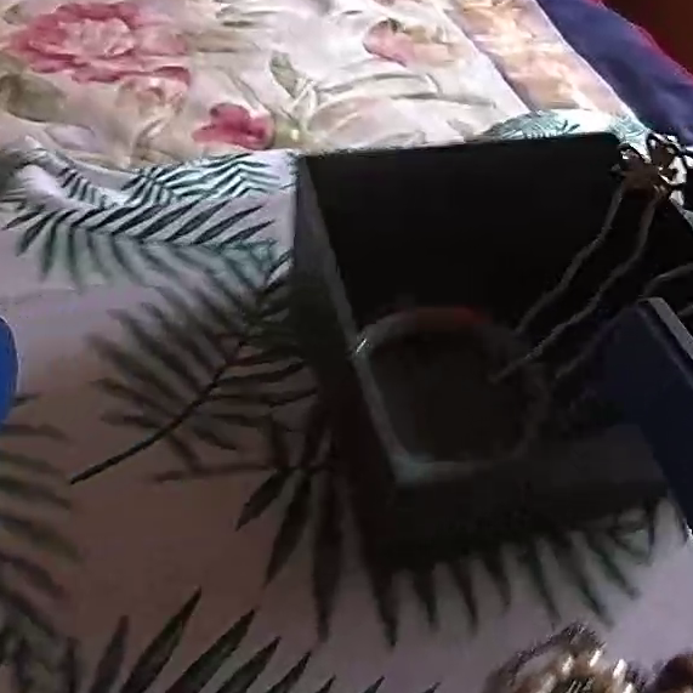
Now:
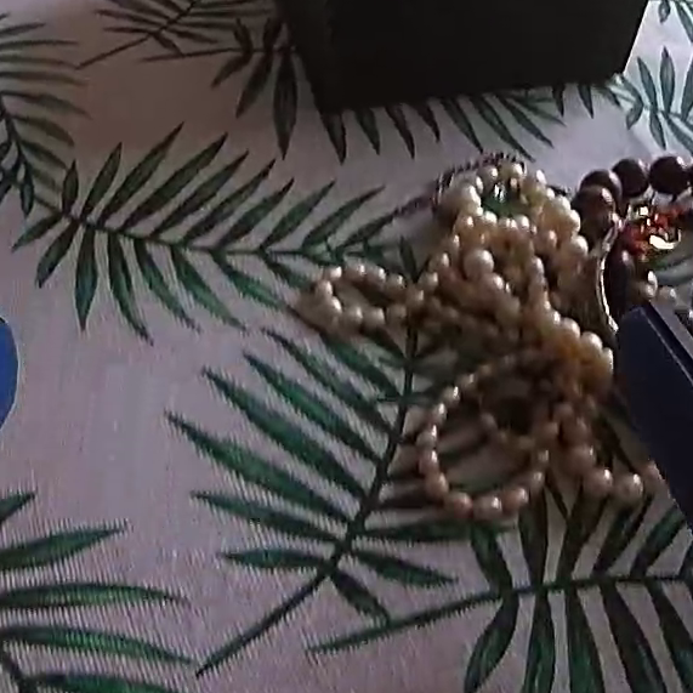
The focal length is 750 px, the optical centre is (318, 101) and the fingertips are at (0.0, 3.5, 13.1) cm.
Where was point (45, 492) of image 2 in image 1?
out of view
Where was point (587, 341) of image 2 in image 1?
out of view
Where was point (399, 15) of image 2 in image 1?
[476, 501]
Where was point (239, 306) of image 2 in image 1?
out of view
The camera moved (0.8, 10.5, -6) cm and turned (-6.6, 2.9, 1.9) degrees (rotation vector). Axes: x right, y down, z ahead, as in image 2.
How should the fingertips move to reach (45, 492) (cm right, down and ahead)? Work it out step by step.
In image 1: out of view, so can't triangulate
Estimated depth: about 13.9 cm
Right of the camera: about -5.9 cm
Down from the camera: about 8.5 cm
From the fingertips = (right, down, depth) - fingertips = (-5.9, 8.5, 13.9) - (0.0, 3.5, 13.1) = (-5.9, 5.0, 0.8) cm
Between the fingers? no
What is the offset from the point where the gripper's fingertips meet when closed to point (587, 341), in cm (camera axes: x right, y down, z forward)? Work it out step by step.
In image 1: out of view, so can't triangulate
Estimated depth: about 15.3 cm
Right of the camera: about 6.0 cm
Down from the camera: about 5.3 cm
From the fingertips = (right, down, depth) - fingertips = (6.0, 5.3, 15.3) - (0.0, 3.5, 13.1) = (6.0, 1.8, 2.2) cm
Between the fingers? no
